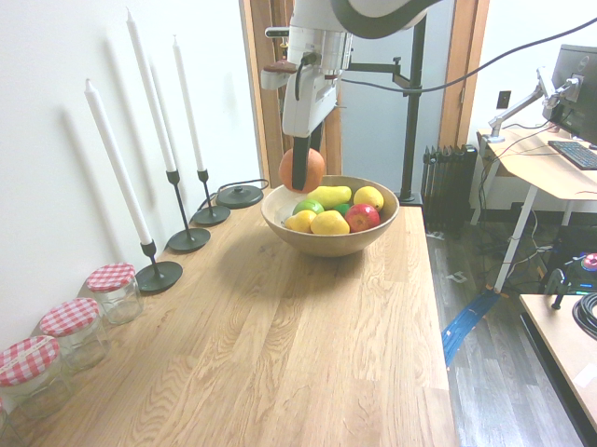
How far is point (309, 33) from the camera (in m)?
0.466
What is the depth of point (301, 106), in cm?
45.7
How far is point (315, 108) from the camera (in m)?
0.488
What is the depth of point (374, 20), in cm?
36.5
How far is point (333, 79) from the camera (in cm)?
51.2
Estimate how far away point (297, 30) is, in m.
0.474
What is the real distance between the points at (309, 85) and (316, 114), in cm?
5.6
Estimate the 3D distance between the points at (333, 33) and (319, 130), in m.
0.161
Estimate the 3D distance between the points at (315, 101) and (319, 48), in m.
0.065
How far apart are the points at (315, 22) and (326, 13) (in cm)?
1.7
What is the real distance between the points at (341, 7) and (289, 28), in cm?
13.2
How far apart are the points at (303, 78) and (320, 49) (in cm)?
5.5
